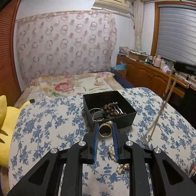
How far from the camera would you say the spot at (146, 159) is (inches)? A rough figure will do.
approx. 2 inches
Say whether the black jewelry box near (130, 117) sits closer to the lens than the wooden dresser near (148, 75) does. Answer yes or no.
yes
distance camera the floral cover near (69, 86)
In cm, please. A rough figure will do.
approx. 111 centimeters
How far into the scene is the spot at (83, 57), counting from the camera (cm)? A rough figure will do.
approx. 194 centimeters
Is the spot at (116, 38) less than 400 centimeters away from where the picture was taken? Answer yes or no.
yes
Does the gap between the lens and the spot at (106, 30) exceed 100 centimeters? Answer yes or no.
yes
